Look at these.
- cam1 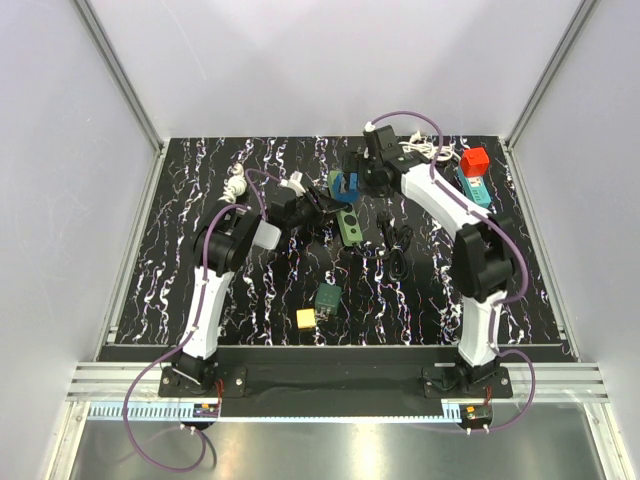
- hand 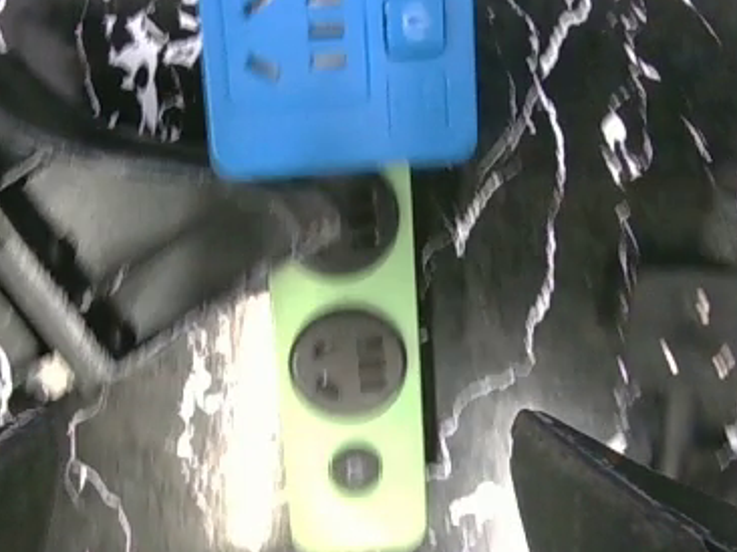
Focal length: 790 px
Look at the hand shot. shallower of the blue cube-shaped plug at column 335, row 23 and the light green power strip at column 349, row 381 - the blue cube-shaped plug
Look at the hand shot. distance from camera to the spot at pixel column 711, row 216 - 9.9in
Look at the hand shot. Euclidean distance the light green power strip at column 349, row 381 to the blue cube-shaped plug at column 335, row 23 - 4.4in
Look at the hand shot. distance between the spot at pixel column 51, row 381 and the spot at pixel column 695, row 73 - 8.2in
